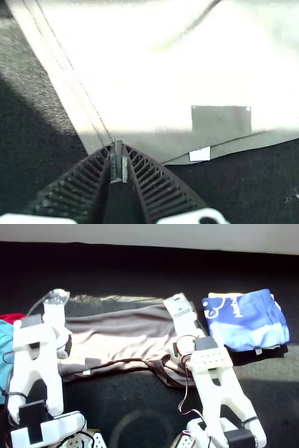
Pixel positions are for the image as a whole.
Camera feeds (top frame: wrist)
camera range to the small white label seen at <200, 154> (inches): 6.5
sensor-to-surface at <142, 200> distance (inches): 3.6
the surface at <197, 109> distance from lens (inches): 6.1
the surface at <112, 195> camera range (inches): 7.3
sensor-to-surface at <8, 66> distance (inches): 5.8
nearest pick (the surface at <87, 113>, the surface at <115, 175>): surface at <115, 175>
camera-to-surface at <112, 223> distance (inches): 7.7
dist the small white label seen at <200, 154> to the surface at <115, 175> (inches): 2.6
